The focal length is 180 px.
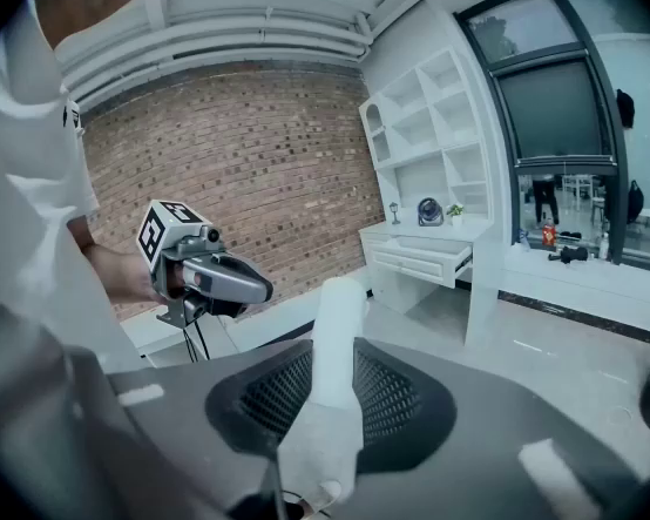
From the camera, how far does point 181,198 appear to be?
1.094 metres

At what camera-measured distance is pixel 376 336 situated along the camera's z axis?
133.0 centimetres

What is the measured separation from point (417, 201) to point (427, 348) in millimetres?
1359

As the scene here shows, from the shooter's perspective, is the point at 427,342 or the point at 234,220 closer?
the point at 427,342

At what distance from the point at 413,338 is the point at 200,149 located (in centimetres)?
216.5

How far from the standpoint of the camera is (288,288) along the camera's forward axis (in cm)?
156.4

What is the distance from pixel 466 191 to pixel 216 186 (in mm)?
1935

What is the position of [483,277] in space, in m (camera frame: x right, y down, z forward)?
(0.967, 0.110, 0.851)

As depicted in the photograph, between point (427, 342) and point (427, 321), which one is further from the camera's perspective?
point (427, 321)

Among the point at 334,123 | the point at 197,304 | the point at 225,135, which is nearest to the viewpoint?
the point at 197,304

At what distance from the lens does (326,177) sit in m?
1.533

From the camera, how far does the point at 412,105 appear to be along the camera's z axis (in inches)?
45.33

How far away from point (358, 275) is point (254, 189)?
1263mm

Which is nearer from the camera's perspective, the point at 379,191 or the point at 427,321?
the point at 427,321

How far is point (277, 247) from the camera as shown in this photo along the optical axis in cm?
146.5

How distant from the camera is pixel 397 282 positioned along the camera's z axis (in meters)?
1.360

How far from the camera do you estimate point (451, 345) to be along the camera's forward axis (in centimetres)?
98.5

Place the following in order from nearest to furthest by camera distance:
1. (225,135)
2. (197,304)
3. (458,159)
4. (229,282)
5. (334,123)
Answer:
(229,282), (197,304), (458,159), (225,135), (334,123)

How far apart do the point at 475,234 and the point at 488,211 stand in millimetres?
269

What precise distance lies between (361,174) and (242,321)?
5.866 feet

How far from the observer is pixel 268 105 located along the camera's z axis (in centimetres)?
119.4

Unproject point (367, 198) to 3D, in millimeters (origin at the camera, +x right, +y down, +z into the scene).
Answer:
(441, -636, 1750)

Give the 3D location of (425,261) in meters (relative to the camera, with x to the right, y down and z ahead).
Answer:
(0.488, 0.006, 0.789)
